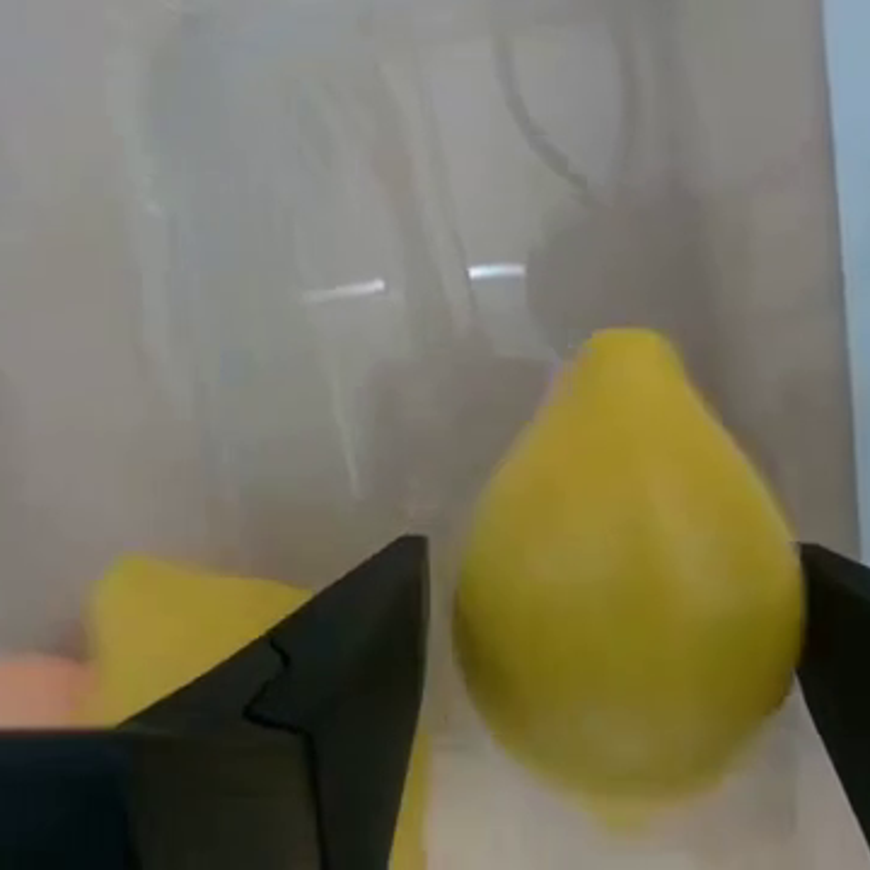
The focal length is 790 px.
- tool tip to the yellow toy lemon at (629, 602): 28 mm.
